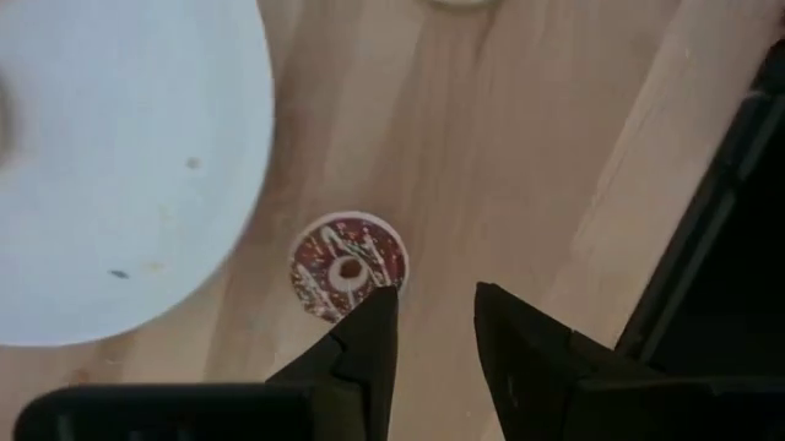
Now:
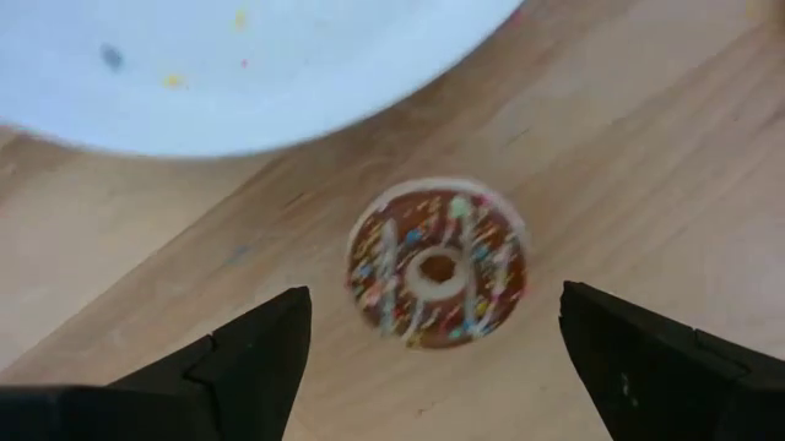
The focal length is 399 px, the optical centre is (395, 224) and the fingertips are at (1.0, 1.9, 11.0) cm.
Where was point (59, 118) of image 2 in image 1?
[114, 319]
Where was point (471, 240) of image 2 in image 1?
[347, 245]
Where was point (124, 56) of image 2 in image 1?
[123, 269]
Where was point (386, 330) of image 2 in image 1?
[340, 318]
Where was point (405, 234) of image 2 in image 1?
[310, 265]
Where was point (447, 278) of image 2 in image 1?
[360, 270]
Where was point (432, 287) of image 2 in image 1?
[354, 280]
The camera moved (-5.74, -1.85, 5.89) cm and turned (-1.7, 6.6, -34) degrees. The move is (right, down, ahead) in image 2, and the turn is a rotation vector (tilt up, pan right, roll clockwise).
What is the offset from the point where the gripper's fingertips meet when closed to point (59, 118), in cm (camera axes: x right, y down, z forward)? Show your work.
In image 1: (114, 319)
Lens distortion: small
With the camera's turn undone = (114, 319) rotated by (1.7, -6.6, 34) degrees = (39, 112)
Parallax in x = 39 - 59 = -20 px
Pixels from centre = 39 - 395 = -356 px
Depth = (focal length * move right - pixels from centre * move ahead) / parallax = (399 * (-5.74) - (-356) * 5.89) / (-20) = (-2290.26 - (-2096.84)) / (-20) = -193.42 / (-20) = 9.7 cm
Right of the camera = (x - centre x) * depth / focal length = (59 - 395) * 9.7 / 399 = -8.2 cm
Down from the camera = (y - centre y) * depth / focal length = (118 - 224) * 9.7 / 399 = -2.6 cm
Offset = (right, down, depth) - fingertips = (-8.2, -2.6, 9.7) - (1.0, 1.9, 11.0) = (-9.2, -4.5, -1.3) cm
Between the fingers? no
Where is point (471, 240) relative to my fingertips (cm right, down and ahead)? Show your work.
In image 1: (347, 245)
Lens distortion: small
With the camera's turn undone = (347, 245) rotated by (1.7, -6.6, 34) degrees = (302, 190)
Parallax in x = 302 - 471 = -169 px
Pixels from centre = 302 - 395 = -93 px
Depth = (focal length * move right - pixels from centre * move ahead) / parallax = (399 * (-5.74) - (-93) * 5.89) / (-169) = (-2290.26 - (-547.77)) / (-169) = -1742.49 / (-169) = 10.3 cm
Right of the camera = (x - centre x) * depth / focal length = (471 - 395) * 10.3 / 399 = 2.0 cm
Down from the camera = (y - centre y) * depth / focal length = (240 - 224) * 10.3 / 399 = 0.4 cm
Offset = (right, down, depth) - fingertips = (2.0, 0.4, 10.3) - (1.0, 1.9, 11.0) = (1.0, -1.5, -0.7) cm
Between the fingers? maybe
